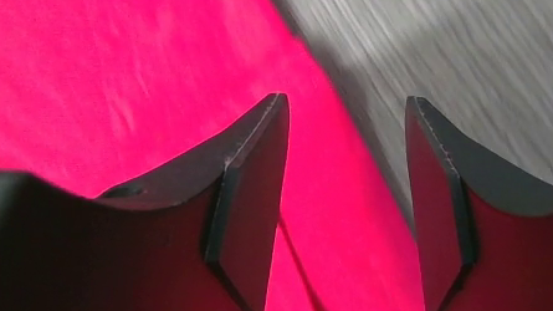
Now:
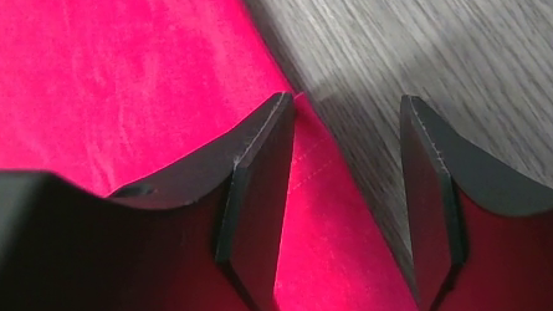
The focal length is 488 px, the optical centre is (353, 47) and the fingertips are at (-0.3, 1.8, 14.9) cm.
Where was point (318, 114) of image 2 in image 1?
[319, 63]
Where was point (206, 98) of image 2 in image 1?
[217, 48]
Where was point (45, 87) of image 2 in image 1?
[61, 41]
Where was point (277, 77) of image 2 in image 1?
[282, 29]
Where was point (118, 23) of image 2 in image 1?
out of view
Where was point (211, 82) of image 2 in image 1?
[222, 33]
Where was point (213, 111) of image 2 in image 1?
[223, 58]
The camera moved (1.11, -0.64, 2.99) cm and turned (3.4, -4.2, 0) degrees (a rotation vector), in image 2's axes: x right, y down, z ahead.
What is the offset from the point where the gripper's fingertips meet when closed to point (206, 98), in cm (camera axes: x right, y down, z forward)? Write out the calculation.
In image 1: (217, 48)
Lens distortion: small
Without the rotation = (217, 48) rotated by (-3.4, 4.2, 0) degrees = (255, 77)
Shift in x = 255 - 206 = 49 px
Pixels from centre = 255 - 353 = -98 px
Depth = (focal length × move right - pixels from centre × move ahead) / shift = (488 × 1.11 - (-98) × 2.99) / 49 = (541.68 - (-293.02)) / 49 = 834.7 / 49 = 17.0 cm
Right of the camera = (x - centre x) × depth / focal length = (206 - 353) × 17.0 / 488 = -5.1 cm
Down from the camera = (y - centre y) × depth / focal length = (98 - 47) × 17.0 / 488 = 1.8 cm
From the fingertips = (right, down, depth) - fingertips = (-5.1, 1.8, 17.0) - (-0.3, 1.8, 14.9) = (-4.8, 0.0, 2.1) cm
Between the fingers? maybe
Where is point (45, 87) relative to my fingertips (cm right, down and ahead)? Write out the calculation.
In image 1: (61, 41)
Lens distortion: small
Without the rotation = (61, 41) rotated by (-3.4, 4.2, 0) degrees = (107, 70)
Shift in x = 107 - 45 = 62 px
Pixels from centre = 107 - 353 = -246 px
Depth = (focal length × move right - pixels from centre × move ahead) / shift = (488 × 1.11 - (-246) × 2.99) / 62 = (541.68 - (-735.54)) / 62 = 1277.22 / 62 = 20.6 cm
Right of the camera ≈ -13.2 cm
Down from the camera ≈ 1.7 cm
From the fingertips = (right, down, depth) - fingertips = (-13.2, 1.7, 20.6) - (-0.3, 1.8, 14.9) = (-12.9, -0.1, 5.7) cm
Between the fingers? no
